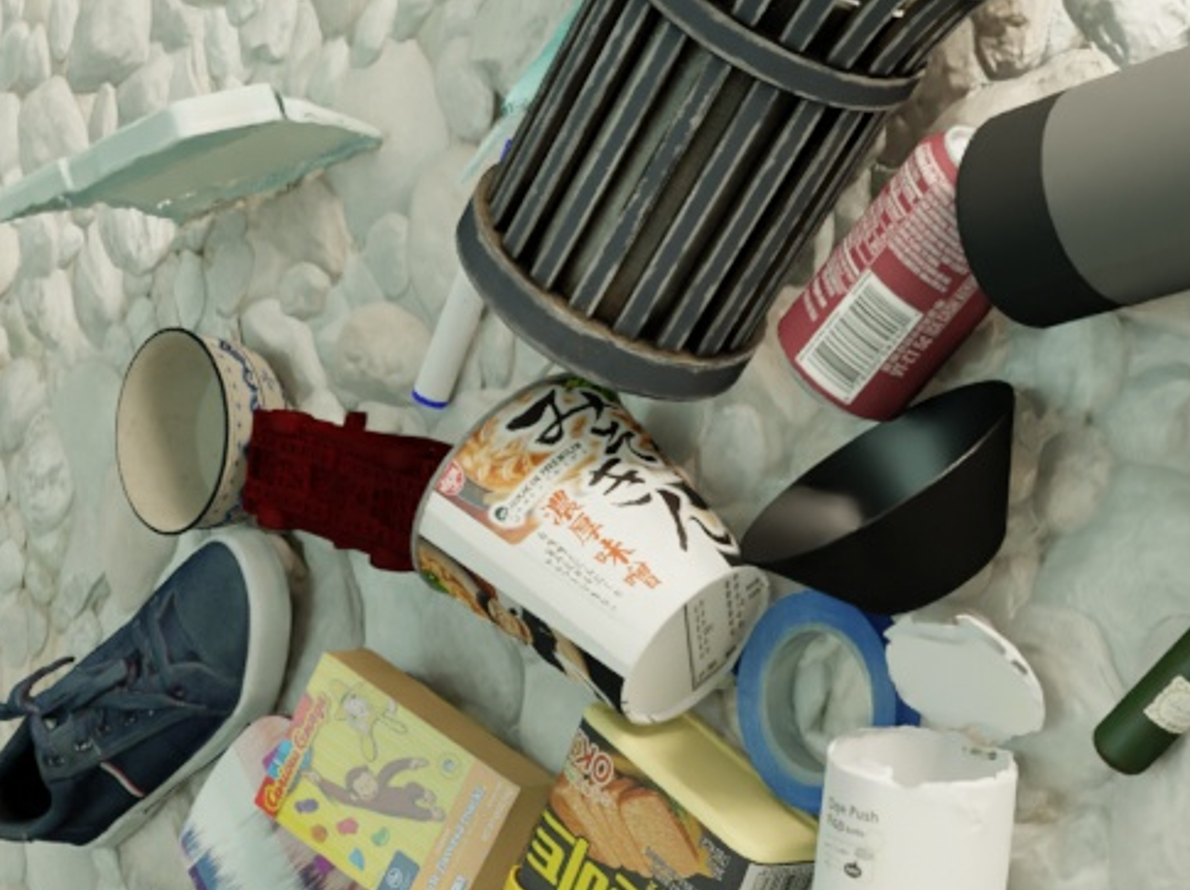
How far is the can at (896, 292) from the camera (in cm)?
89.0
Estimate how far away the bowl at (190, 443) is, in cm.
126.1
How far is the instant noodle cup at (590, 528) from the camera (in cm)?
99.2
